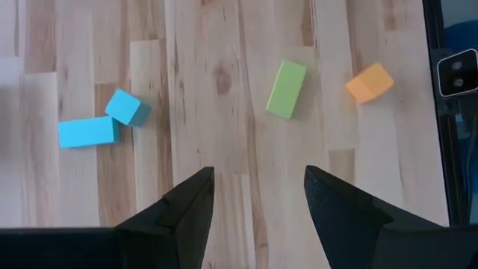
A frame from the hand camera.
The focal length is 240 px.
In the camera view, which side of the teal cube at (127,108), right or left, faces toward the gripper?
Right
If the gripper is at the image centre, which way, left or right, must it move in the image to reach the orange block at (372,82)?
Right
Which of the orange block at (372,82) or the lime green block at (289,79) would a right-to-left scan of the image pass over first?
The orange block
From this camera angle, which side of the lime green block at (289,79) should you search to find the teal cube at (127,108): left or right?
Left
